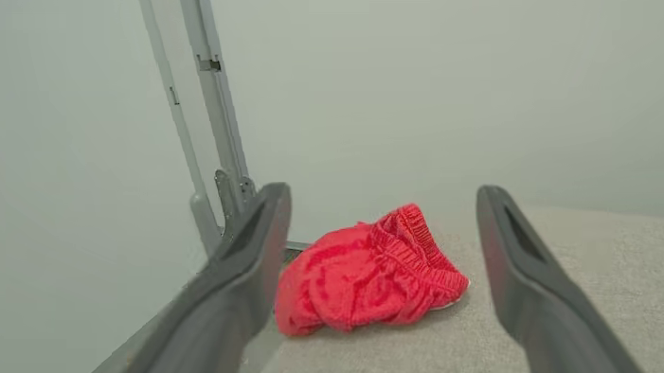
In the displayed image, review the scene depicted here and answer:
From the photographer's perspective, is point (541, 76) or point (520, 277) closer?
point (520, 277)

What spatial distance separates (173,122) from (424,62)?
1.600ft

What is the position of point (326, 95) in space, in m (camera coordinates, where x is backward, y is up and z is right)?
(-0.871, 0.175, -0.008)

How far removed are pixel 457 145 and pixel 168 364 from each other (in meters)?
0.78

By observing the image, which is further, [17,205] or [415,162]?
[415,162]

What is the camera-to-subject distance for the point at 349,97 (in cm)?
85.1

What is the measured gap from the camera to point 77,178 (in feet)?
2.45

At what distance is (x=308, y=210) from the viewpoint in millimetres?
1018

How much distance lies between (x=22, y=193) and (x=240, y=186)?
435 millimetres

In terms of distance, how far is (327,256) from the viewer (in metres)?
0.45

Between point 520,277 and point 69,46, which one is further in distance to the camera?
point 69,46

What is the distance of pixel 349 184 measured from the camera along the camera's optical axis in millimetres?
937

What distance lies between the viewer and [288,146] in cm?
96.1

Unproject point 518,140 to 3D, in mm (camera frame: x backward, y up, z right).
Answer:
(-749, 78, 315)

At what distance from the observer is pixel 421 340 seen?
0.35m

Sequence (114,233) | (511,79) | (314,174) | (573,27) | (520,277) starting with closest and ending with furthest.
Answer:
(520,277)
(573,27)
(511,79)
(114,233)
(314,174)

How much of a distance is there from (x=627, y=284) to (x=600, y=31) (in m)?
0.44

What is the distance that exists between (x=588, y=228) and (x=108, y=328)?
76.7cm

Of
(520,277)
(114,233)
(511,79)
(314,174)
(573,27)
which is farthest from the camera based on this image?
(314,174)

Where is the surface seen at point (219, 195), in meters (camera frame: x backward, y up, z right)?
(-1.071, -0.018, -0.251)

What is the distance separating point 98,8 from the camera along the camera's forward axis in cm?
75.1

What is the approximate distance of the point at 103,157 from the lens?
2.570 ft

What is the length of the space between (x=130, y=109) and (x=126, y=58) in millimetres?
86
